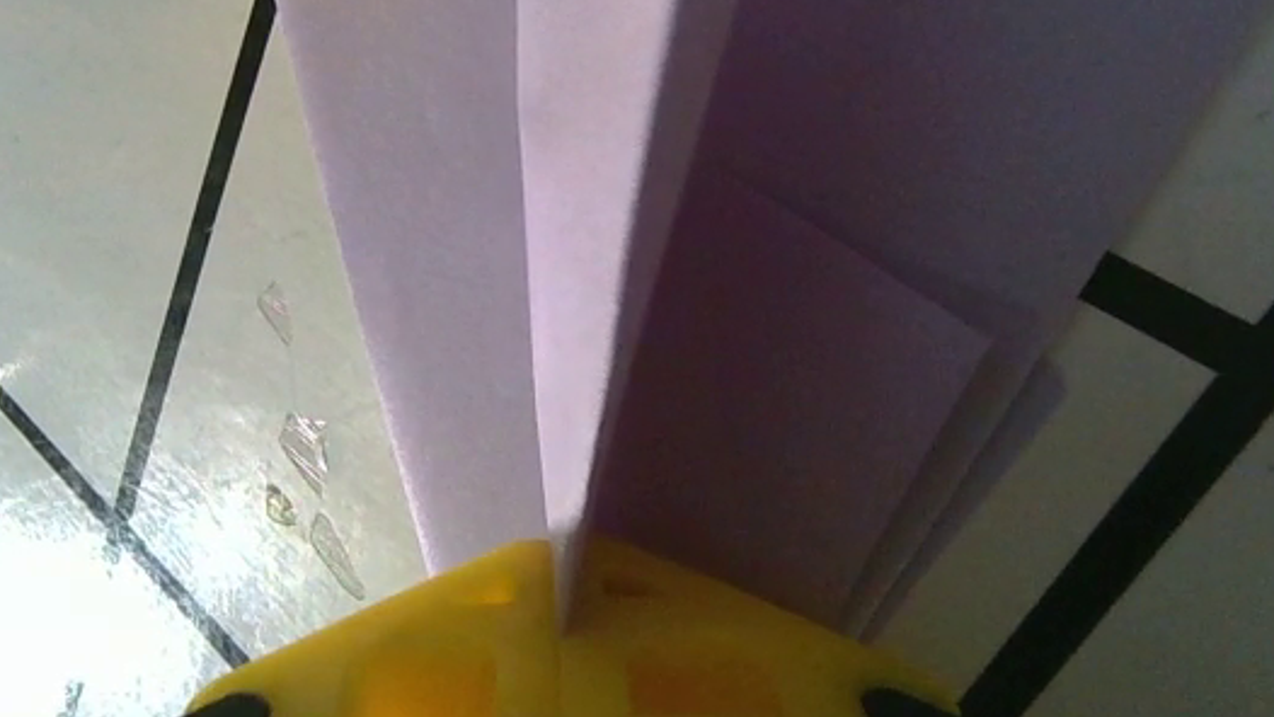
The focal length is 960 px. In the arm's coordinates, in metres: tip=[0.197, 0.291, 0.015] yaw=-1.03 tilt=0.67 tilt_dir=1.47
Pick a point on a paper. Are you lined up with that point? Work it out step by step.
Paper: pixel (609, 132)
Going straight down, the gripper lands at: (585, 569)
Offset right in the picture ≈ 0.003 m
Offset up in the picture ≈ 0.045 m
Picture right, in the arm's axes = (cos(yaw), sin(yaw)) = (cos(-1.03), sin(-1.03)) = (0.515, -0.857)
Picture up, in the arm's axes = (-sin(yaw), cos(yaw)) = (0.857, 0.515)
Move = offset right × picture right + offset up × picture up = 0.003 × (0.515, -0.857) + 0.045 × (0.857, 0.515) = (0.040, 0.021) m
Goal = tip + move = (0.197, 0.291) + (0.040, 0.021) = (0.237, 0.312) m
Length of the move = √(0.040² + 0.021²) = 0.045 m
Lined up (within 0.02 m)? 0.045 ≥ 0.02, so no
